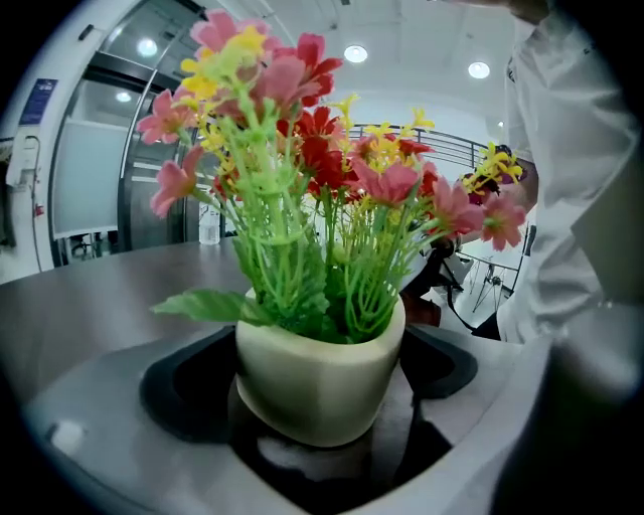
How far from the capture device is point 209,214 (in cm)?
44.3

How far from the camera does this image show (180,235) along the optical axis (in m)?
1.789

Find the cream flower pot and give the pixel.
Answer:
[320, 377]

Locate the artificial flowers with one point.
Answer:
[303,152]

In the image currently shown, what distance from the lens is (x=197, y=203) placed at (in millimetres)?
1950
